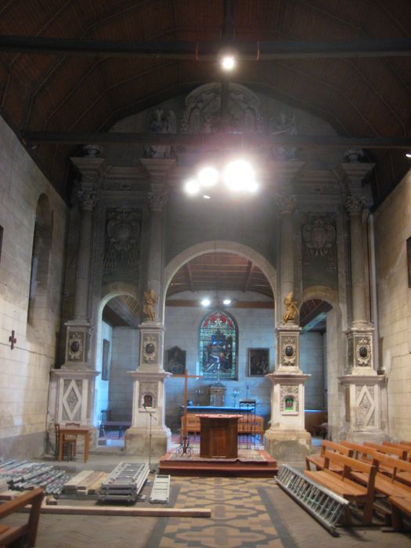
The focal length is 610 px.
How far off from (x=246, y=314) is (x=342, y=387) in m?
10.7

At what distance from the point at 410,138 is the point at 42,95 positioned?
25.9 ft

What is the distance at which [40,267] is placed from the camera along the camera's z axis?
15039 millimetres

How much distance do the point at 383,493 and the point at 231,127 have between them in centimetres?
1152

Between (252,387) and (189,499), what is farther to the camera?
(252,387)

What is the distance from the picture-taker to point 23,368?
13211 millimetres

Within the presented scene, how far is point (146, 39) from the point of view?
570 inches

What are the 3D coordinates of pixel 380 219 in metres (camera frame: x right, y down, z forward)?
(4.57, -1.42, 15.83)

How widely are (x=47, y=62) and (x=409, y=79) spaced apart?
7.63 metres

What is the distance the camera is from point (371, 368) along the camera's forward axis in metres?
15.2

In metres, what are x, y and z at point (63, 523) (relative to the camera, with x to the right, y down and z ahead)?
(-1.76, 3.08, 7.46)

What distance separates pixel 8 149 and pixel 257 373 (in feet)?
53.2

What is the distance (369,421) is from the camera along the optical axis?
14.9 metres

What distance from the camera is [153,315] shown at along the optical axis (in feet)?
51.3

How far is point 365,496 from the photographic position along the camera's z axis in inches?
295

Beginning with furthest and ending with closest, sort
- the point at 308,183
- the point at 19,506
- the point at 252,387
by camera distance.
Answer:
1. the point at 252,387
2. the point at 308,183
3. the point at 19,506

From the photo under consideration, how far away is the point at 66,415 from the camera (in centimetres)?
1510

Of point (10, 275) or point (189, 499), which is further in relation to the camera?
point (10, 275)

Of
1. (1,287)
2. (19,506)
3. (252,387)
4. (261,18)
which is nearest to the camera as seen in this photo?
(19,506)

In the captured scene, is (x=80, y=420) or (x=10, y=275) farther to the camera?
(x=80, y=420)

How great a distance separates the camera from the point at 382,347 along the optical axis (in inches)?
605

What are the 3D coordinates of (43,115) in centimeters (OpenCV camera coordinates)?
(-369, -361, 1380)

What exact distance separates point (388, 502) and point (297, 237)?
909cm
